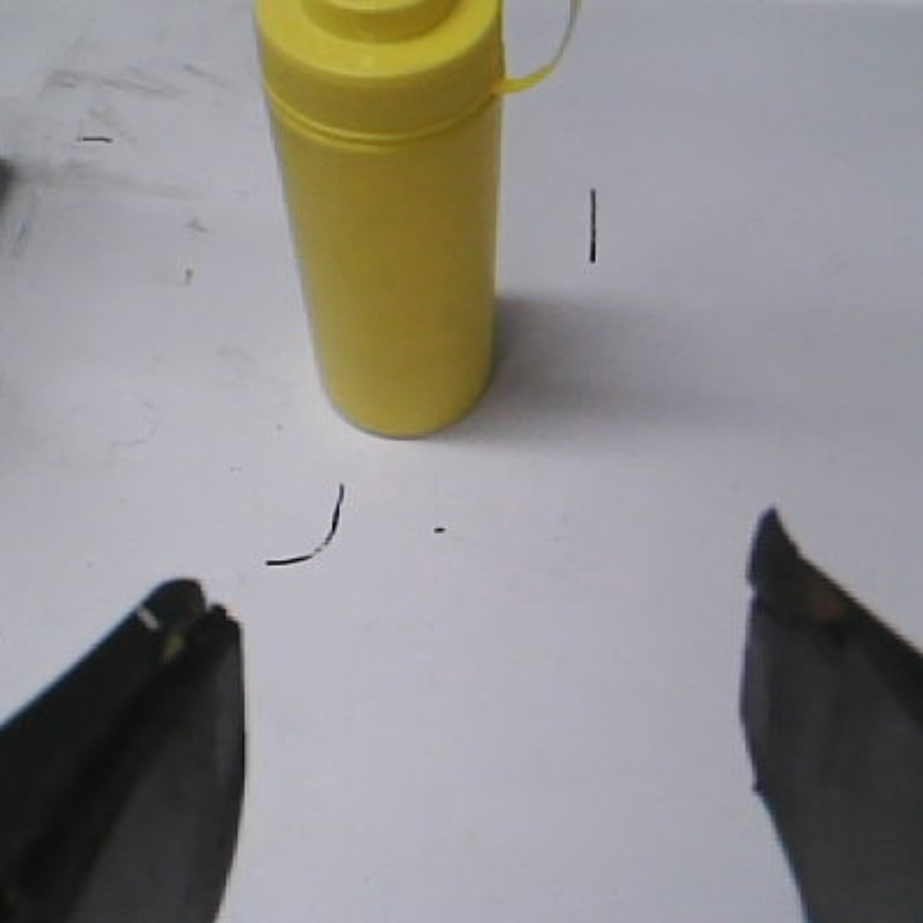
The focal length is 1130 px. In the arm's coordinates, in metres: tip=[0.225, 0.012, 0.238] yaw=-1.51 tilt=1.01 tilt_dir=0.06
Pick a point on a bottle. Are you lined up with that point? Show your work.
Bottle: pixel (374, 5)
Going straight down, the gripper lands: below the picture
Gap right in the picture ≈ -0.023 m
Gap up in the picture ≈ 0.173 m
Picture right, in the arm's axes = (cos(yaw), sin(yaw)) = (cos(-1.51), sin(-1.51)) = (0.061, -0.998)
Picture up, in the arm's axes = (-sin(yaw), cos(yaw)) = (0.998, 0.061)
Move = gap right × picture right + gap up × picture up = -0.023 × (0.061, -0.998) + 0.173 × (0.998, 0.061) = (0.171, 0.034) m
Goal = tip + move = (0.225, 0.012) + (0.171, 0.034) = (0.396, 0.046) m
Length of the move = √(0.171² + 0.034²) = 0.174 m
Lined up (within 0.02 m)? 0.174 ≥ 0.02, so no
